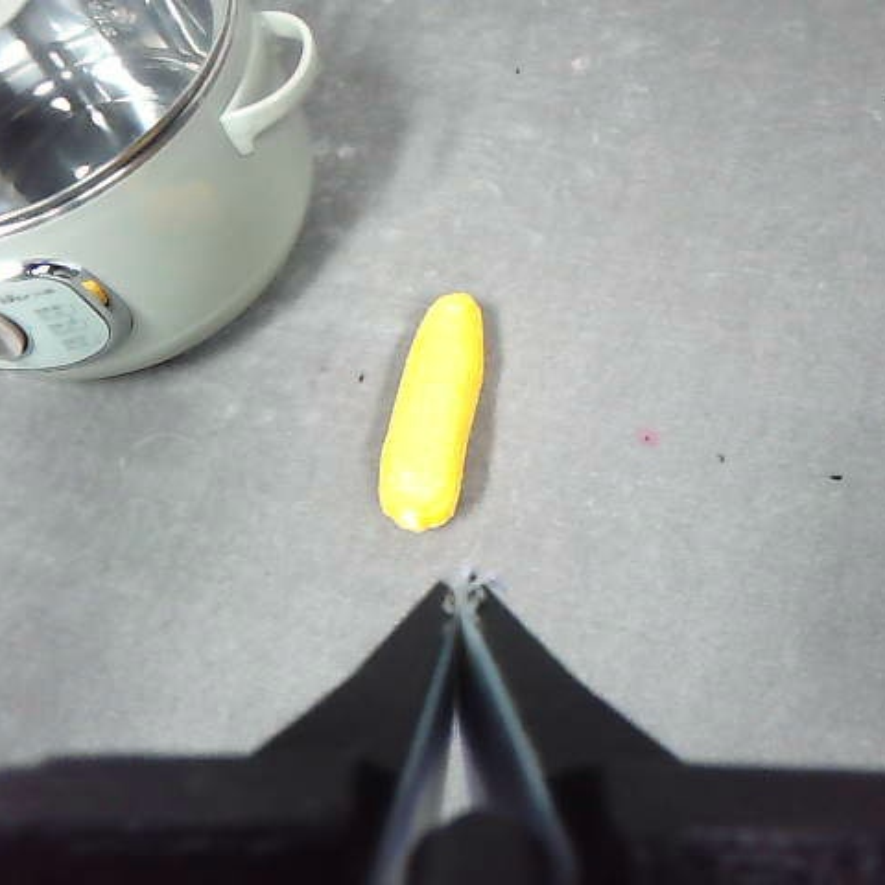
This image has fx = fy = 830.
Please say distance from gripper finger tip until the corn at pixel 432,412. Spell it out.
Twenty-eight centimetres
